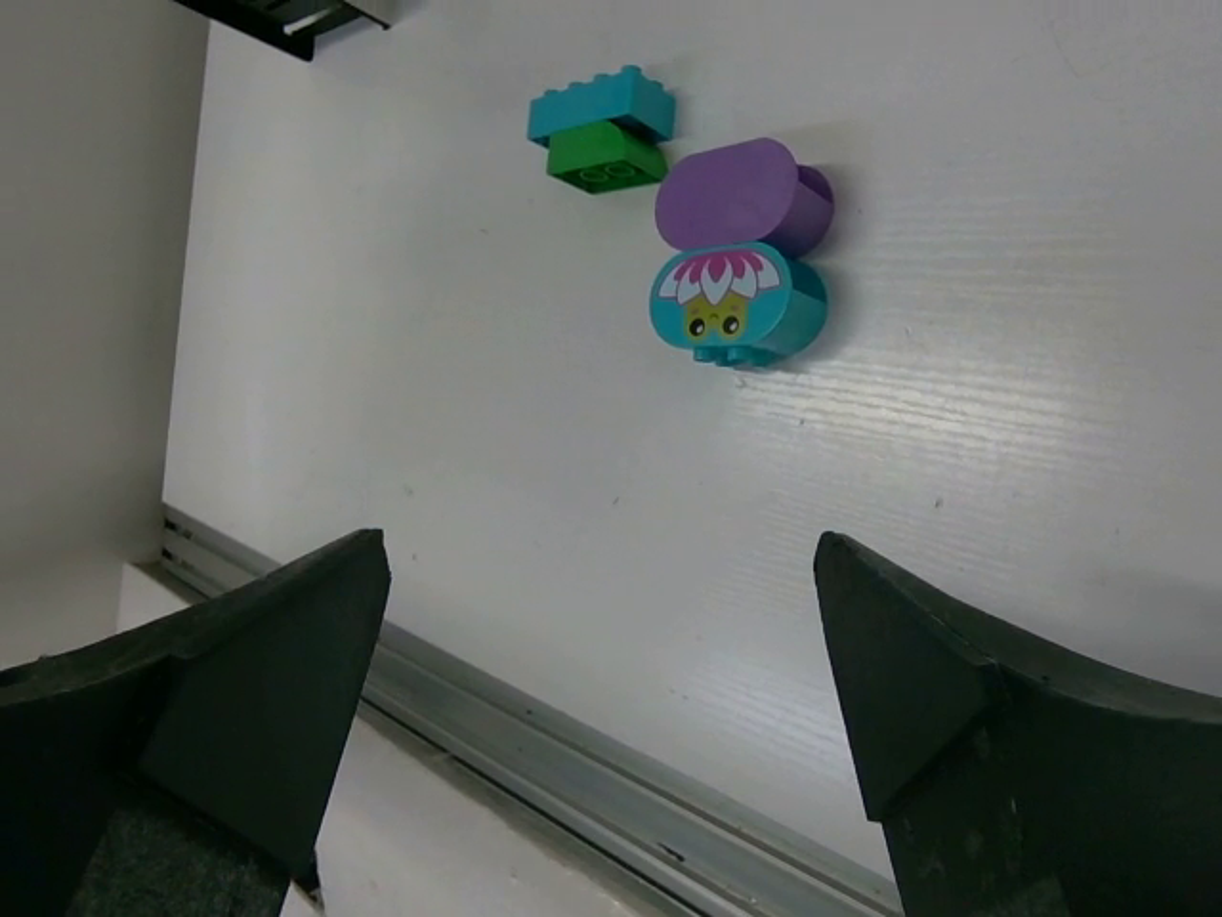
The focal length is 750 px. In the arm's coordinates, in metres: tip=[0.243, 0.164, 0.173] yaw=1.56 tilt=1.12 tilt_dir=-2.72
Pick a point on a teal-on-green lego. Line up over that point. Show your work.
Teal-on-green lego: at (631, 100)
Spot straight below the gripper: (899, 536)
Error right in the picture ≈ -0.094 m
Error up in the picture ≈ 0.182 m
Picture right, in the arm's axes = (cos(yaw), sin(yaw)) = (cos(1.56), sin(1.56)) = (0.011, 1.000)
Picture up, in the arm's axes = (-sin(yaw), cos(yaw)) = (-1.000, 0.011)
Move = error right × picture right + error up × picture up = -0.094 × (0.011, 1.000) + 0.182 × (-1.000, 0.011) = (-0.183, -0.092) m
New position = tip + move = (0.243, 0.164) + (-0.183, -0.092) = (0.060, 0.072) m
Length of the move = √((-0.183)² + (-0.092)²) = 0.205 m
Lined up already (within 0.02 m)? 0.205 ≥ 0.02, so no
